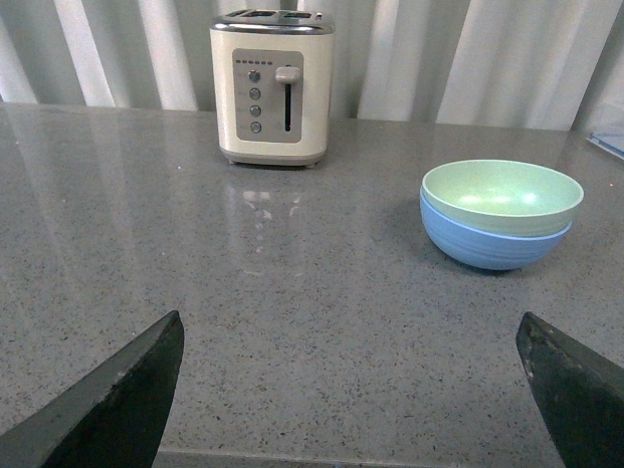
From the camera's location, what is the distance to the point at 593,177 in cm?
59.6

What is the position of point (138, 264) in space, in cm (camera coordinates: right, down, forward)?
(-15.8, 2.8, 36.2)

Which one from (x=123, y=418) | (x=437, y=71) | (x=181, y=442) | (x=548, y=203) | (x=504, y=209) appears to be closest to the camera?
(x=123, y=418)

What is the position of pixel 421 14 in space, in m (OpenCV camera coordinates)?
(0.187, -0.375, 0.689)

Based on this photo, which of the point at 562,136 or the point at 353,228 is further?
the point at 562,136

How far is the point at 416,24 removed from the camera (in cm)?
69.7

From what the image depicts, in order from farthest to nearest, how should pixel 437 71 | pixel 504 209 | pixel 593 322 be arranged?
pixel 437 71
pixel 504 209
pixel 593 322

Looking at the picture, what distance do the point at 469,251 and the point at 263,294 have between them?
0.181m

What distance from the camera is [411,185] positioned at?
53.1cm

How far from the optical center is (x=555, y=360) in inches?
3.38

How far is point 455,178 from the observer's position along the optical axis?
42.0 cm

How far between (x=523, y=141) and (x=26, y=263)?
2.503 ft

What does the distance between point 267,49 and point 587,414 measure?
1.549 feet

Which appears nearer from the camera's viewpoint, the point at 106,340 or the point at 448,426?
the point at 448,426

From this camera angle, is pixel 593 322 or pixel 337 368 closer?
pixel 337 368

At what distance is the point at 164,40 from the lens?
721 mm

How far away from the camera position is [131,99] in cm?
80.8

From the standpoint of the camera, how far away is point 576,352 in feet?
0.272

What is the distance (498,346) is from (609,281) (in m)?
0.161

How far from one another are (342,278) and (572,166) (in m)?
0.498

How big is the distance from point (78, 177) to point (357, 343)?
435mm

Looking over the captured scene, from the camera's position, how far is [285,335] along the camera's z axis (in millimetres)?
295

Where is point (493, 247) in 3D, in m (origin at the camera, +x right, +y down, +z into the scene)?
(0.150, 0.011, 0.331)
